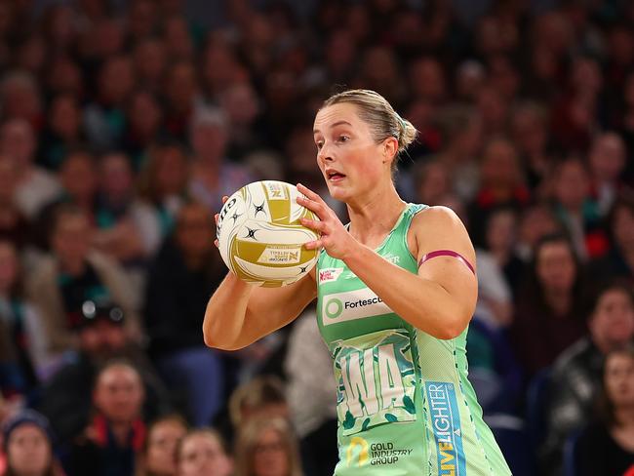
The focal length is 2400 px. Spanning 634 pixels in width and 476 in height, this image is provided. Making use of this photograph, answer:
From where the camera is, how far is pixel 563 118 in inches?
842

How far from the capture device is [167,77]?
19.3m

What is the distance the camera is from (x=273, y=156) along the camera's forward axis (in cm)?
1919

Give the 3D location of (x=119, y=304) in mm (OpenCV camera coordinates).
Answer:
(-1241, 420, 15062)

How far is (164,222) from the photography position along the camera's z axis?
55.3ft

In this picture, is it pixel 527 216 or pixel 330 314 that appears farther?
pixel 527 216

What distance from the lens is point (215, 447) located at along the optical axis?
12336 mm

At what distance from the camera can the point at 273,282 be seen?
6.76 metres

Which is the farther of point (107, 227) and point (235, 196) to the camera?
point (107, 227)

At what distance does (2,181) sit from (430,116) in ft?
19.2

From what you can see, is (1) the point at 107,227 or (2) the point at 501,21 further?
(2) the point at 501,21

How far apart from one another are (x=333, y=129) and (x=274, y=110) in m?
13.2

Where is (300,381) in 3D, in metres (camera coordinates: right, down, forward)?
(-0.09, 0.84, 13.95)

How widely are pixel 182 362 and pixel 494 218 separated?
3.11 meters

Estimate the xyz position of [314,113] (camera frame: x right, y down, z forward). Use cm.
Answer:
(-2, -102, 1958)

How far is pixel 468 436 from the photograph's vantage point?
6.73 meters

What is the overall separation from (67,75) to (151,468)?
6575mm

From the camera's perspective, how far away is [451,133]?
19.8 m

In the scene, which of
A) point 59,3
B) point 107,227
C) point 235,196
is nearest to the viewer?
point 235,196

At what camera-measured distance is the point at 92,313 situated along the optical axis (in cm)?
1430

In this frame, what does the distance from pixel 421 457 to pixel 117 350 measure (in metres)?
7.66

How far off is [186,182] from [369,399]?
34.6 ft

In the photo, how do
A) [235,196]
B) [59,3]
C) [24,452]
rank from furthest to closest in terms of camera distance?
[59,3], [24,452], [235,196]
